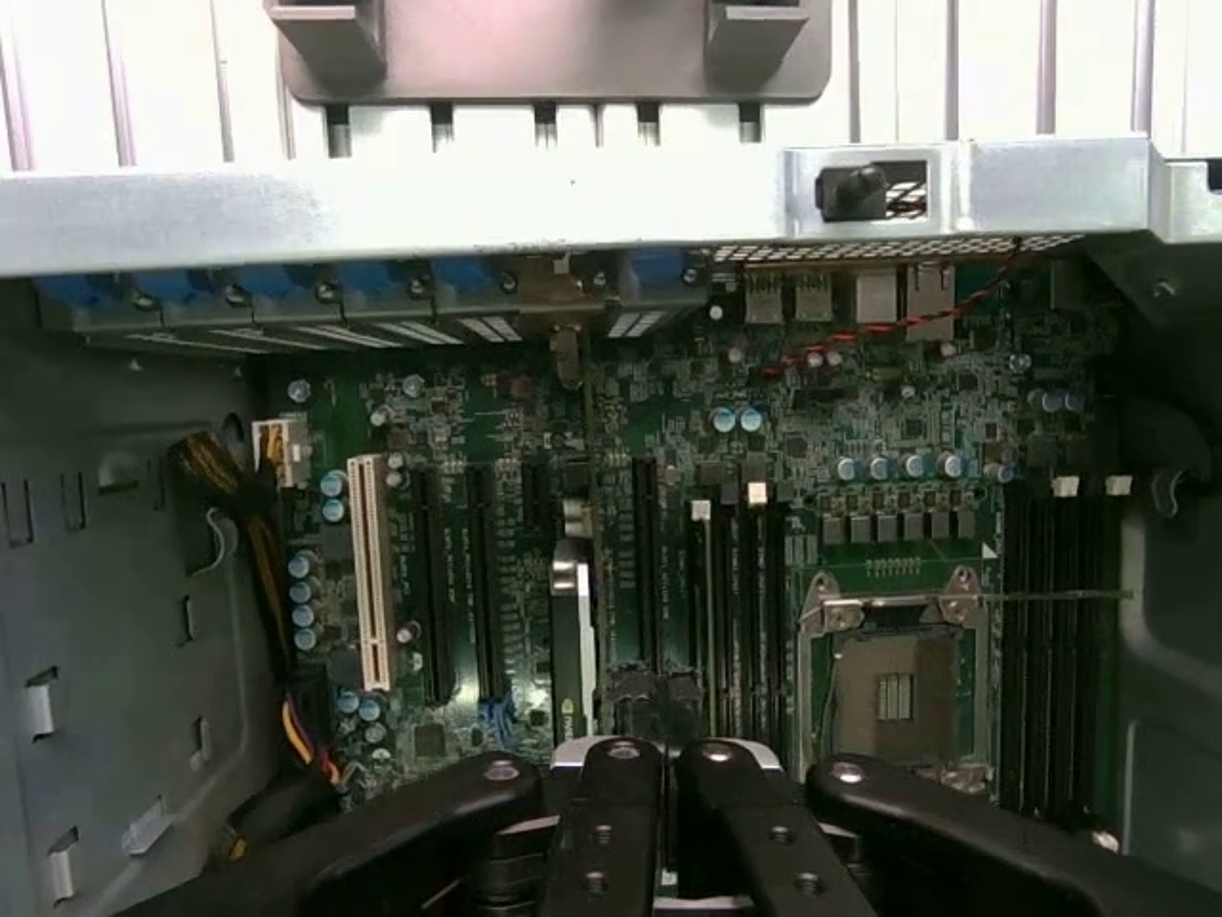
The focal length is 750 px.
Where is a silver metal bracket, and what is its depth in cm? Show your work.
Pixel: (371, 52)
Opposite edges: (281, 52), (831, 52)
Size in pixels = 831 - 281 = 550 px
Physical size: about 20.9 cm
Depth = focal length * physical size / size in pixels = 750 * 20.9 / 550 = 28.5 cm
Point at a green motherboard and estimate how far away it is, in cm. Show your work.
Pixel: (718, 524)
Opposite edges: (290, 554), (1005, 531)
Size in pixels = sqrt((1005 - 290)^2 + (554 - 531)^2) = 715 px
Physical size: about 27.2 cm
Depth = focal length * physical size / size in pixels = 750 * 27.2 / 715 = 28.5 cm
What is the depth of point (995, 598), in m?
0.28
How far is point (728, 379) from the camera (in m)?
0.28
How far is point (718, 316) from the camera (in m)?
0.27
